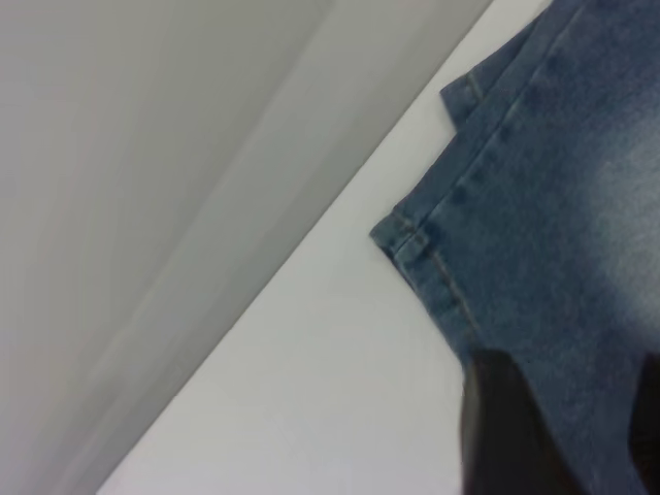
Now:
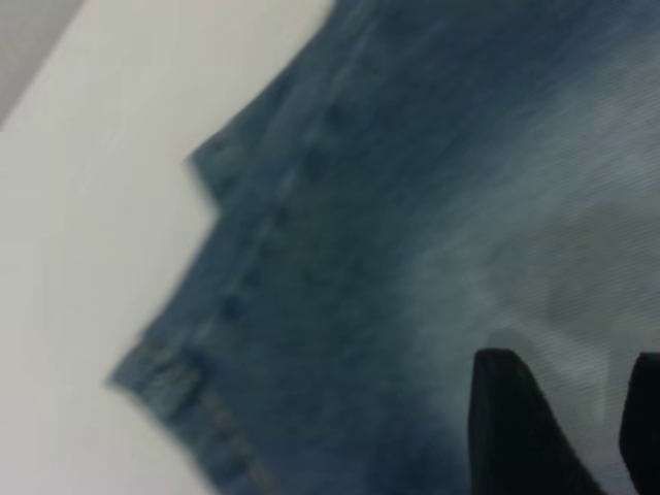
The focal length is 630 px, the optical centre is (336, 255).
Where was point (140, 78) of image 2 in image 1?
out of view
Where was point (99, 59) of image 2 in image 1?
out of view
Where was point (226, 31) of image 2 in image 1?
out of view
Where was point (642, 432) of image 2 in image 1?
on the gripper
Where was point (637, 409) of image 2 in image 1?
on the gripper
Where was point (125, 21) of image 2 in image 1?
out of view
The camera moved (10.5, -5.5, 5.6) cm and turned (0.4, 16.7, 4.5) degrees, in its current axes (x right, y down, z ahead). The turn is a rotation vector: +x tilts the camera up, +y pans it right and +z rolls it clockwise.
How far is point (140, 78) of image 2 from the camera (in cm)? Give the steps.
In image 1: out of view, so can't triangulate
Depth by eye: about 23.5 cm
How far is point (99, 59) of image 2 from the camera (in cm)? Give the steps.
In image 1: out of view, so can't triangulate
Depth by eye: about 24.3 cm
